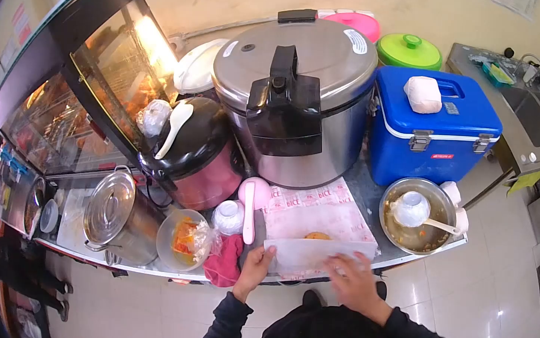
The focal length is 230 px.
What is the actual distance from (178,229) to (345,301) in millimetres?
470

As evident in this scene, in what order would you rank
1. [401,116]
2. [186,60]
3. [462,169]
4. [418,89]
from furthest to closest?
[186,60] → [462,169] → [401,116] → [418,89]

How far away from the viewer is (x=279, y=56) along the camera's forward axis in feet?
1.103

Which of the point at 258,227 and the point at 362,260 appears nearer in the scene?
the point at 362,260

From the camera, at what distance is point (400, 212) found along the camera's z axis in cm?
50.4

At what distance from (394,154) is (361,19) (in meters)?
0.489

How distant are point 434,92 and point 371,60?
14.6 cm

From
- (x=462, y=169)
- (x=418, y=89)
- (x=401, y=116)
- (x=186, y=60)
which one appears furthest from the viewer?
(x=186, y=60)

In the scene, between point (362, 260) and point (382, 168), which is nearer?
point (362, 260)

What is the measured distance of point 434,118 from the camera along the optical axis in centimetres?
37.7

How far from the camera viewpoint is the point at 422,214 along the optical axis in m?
0.473

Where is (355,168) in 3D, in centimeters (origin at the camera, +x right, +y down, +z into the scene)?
(25.7, -0.1, 66.1)

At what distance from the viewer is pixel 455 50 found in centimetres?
79.4

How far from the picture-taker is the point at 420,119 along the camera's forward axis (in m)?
0.392

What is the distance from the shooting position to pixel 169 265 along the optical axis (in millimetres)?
572

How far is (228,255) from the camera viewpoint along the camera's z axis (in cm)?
51.8

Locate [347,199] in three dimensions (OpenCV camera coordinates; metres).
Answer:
(0.213, 0.087, 0.607)

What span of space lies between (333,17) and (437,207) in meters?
0.703

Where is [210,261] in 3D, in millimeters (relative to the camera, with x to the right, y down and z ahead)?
(-157, 229, 530)

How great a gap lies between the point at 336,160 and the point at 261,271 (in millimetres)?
347

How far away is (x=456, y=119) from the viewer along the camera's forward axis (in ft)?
1.200

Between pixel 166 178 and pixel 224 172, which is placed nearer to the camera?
pixel 166 178

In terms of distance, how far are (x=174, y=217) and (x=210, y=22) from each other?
79.2cm
